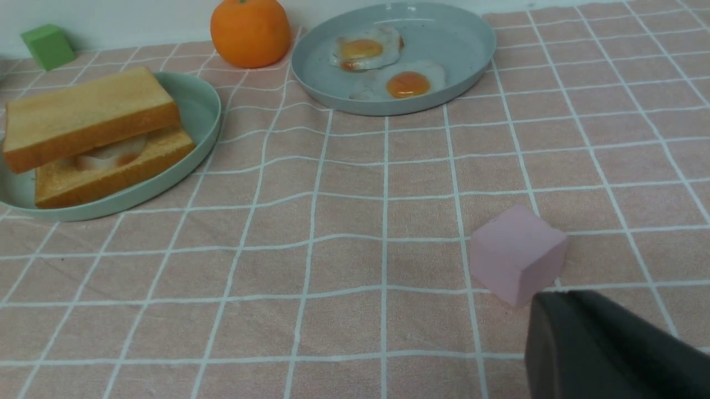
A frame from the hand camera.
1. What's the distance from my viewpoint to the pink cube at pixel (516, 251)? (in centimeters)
25.1 centimeters.
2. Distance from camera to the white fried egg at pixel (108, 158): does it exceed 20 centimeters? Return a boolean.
True
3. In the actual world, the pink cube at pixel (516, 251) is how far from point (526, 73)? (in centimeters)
approx 23.8 centimeters
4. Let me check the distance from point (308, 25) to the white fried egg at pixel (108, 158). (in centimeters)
It comes to 27.7 centimeters.
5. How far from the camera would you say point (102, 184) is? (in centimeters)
Depth: 37.0 centimeters.
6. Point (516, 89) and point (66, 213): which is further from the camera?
Point (516, 89) is farther.
